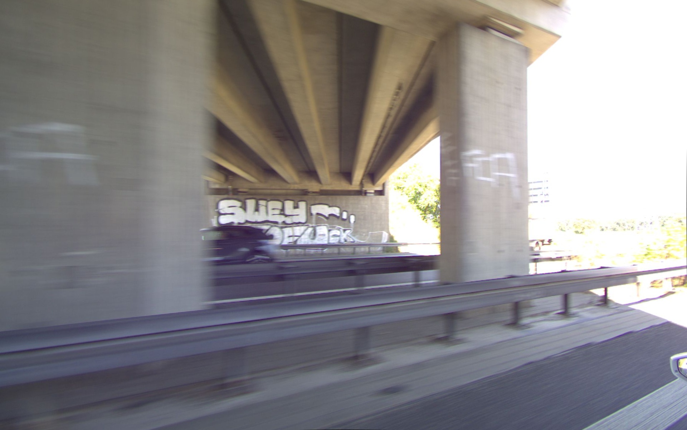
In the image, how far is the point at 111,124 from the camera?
10.1 feet

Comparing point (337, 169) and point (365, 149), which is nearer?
point (365, 149)

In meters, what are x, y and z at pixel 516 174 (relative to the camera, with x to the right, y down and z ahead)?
(2.96, -0.71, 6.10)

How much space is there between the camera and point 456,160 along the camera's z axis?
213 inches

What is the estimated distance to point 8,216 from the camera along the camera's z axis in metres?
2.74

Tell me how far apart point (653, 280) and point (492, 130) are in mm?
6032

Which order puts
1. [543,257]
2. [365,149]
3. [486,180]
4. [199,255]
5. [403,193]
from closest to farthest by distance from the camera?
[199,255], [486,180], [543,257], [365,149], [403,193]

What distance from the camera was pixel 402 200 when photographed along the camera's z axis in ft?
133

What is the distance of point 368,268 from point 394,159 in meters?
14.6

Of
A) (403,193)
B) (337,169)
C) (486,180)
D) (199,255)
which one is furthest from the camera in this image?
(403,193)

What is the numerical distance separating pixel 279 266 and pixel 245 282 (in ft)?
1.96

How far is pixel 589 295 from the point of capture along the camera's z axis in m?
6.86

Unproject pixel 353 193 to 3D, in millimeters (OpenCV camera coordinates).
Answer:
(680, -2041, 31252)

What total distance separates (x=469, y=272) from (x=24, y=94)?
5466 mm

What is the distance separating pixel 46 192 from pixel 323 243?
11.5 metres

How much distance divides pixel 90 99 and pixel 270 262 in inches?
137

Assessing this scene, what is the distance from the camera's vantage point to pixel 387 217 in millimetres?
31643

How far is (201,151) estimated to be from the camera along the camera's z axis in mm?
3915

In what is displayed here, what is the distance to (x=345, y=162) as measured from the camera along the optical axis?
26.3m

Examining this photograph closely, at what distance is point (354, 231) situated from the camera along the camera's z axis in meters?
29.7

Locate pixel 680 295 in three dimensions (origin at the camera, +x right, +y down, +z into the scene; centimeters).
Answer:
(673, 150, 710)

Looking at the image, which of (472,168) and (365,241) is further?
(365,241)

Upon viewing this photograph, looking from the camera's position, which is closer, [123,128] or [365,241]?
[123,128]
